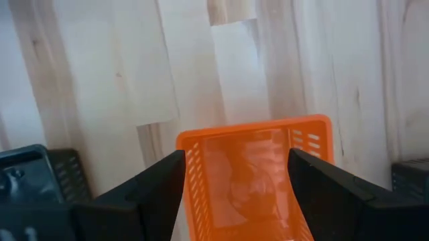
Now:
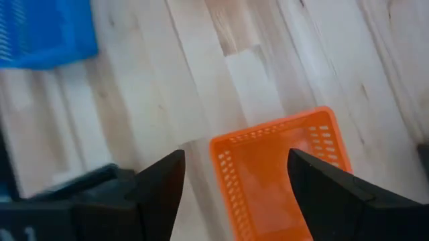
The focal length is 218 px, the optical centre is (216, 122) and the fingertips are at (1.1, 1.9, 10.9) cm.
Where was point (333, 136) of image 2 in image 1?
[323, 149]
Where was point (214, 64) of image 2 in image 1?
[196, 33]
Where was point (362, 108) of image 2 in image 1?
[352, 118]
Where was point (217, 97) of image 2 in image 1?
[194, 76]
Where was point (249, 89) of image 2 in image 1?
[233, 73]
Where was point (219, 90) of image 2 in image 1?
[197, 68]
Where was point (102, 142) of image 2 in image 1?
[34, 106]
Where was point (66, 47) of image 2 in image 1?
out of view
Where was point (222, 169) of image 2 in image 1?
[188, 169]
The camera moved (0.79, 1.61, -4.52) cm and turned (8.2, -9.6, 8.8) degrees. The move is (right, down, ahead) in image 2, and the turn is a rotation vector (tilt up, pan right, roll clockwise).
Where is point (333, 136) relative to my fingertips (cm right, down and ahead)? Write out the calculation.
Match in image 1: (323, 149)
Lens distortion: small
With the camera's turn undone = (323, 149) rotated by (-8.2, 9.6, -8.8) degrees = (382, 164)
Parallax in x = 382 - 333 = 49 px
Pixels from centre = 382 - 216 = 166 px
Depth = (focal length * move right - pixels from centre * move ahead) / parallax = (218 * 0.79 - 166 * (-4.52)) / 49 = (172.22 - (-750.32)) / 49 = 922.54 / 49 = 18.8 cm
Right of the camera = (x - centre x) * depth / focal length = (333 - 216) * 18.8 / 218 = 10.1 cm
Down from the camera = (y - centre y) * depth / focal length = (136 - 122) * 18.8 / 218 = 1.2 cm
Offset = (right, down, depth) - fingertips = (10.1, 1.2, 18.8) - (1.1, 1.9, 10.9) = (9.0, -0.7, 7.9) cm
If I closed now, would that point be between the fingertips? no
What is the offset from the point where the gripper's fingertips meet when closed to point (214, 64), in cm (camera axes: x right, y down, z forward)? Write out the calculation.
Match in image 1: (196, 33)
Lens distortion: small
With the camera's turn undone = (196, 33) rotated by (-8.2, 9.6, -8.8) degrees = (222, 69)
Parallax in x = 222 - 214 = 8 px, too small to triangulate
Estimated depth: about 25.4 cm
Right of the camera = (x - centre x) * depth / focal length = (214 - 216) * 25.4 / 218 = -0.2 cm
Down from the camera = (y - centre y) * depth / focal length = (64 - 122) * 25.4 / 218 = -6.8 cm
Offset = (right, down, depth) - fingertips = (-0.2, -6.8, 25.4) - (1.1, 1.9, 10.9) = (-1.3, -8.7, 14.5) cm
If I closed now, would that point be between the fingertips? no
